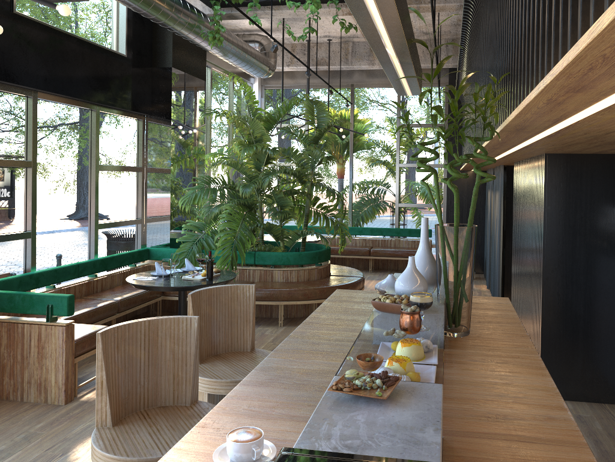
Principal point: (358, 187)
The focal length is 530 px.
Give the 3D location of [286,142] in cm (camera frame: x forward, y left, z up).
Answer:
(1134, 154, 98)

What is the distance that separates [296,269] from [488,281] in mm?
3656

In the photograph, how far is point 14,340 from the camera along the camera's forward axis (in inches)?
166

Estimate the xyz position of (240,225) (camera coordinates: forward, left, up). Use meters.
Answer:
(6.95, 1.54, -0.48)

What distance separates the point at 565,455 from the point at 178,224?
6.74 m

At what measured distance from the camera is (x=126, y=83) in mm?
6662

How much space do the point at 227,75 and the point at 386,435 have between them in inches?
374

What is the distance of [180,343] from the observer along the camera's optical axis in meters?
2.52

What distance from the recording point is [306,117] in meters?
7.43

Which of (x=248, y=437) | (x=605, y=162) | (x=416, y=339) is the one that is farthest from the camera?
(x=605, y=162)

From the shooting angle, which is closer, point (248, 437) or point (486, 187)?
point (248, 437)

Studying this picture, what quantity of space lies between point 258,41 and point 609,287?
23.6 ft

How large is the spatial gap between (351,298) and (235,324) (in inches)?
28.9

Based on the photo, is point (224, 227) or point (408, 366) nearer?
point (408, 366)

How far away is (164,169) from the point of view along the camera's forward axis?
7212 millimetres

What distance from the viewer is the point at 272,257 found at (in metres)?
6.87

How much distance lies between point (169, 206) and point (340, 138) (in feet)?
15.4

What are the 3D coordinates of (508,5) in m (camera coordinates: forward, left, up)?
(2.64, -0.74, 0.90)

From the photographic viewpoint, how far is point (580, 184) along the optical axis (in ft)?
14.3

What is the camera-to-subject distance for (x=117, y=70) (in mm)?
6477

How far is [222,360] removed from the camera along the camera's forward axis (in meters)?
3.11

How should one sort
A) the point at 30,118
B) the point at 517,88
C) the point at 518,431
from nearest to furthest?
the point at 518,431, the point at 517,88, the point at 30,118
